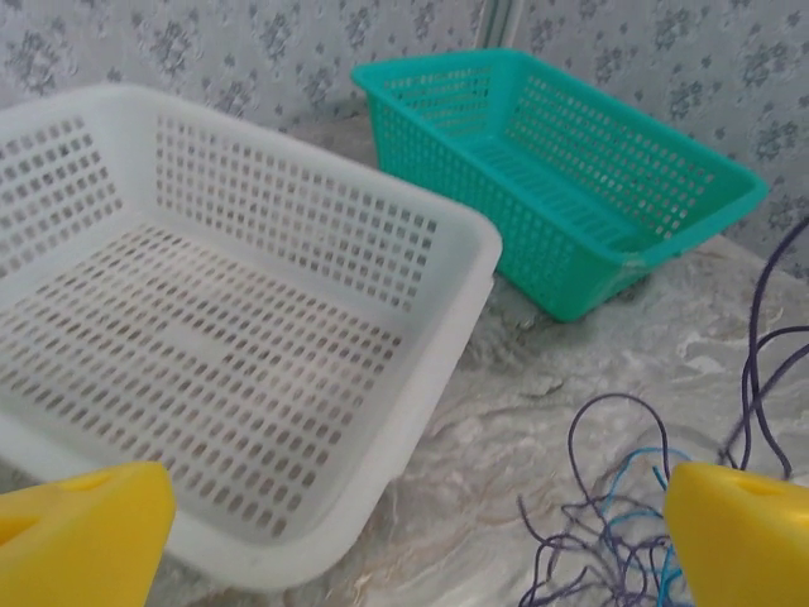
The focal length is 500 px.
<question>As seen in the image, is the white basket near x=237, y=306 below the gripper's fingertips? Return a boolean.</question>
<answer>False.</answer>
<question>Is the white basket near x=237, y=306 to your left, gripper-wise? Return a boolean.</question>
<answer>True</answer>
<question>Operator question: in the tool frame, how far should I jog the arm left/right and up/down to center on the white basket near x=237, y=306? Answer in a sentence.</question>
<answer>The sideways and vertical offset from the gripper's axis to the white basket near x=237, y=306 is 5.4 in to the left and 3.7 in down.</answer>
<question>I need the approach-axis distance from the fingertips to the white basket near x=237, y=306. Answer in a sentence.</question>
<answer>To be level with the white basket near x=237, y=306, the gripper must still advance 10.7 in.</answer>
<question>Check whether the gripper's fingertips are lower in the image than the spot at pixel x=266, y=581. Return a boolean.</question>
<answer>False.</answer>
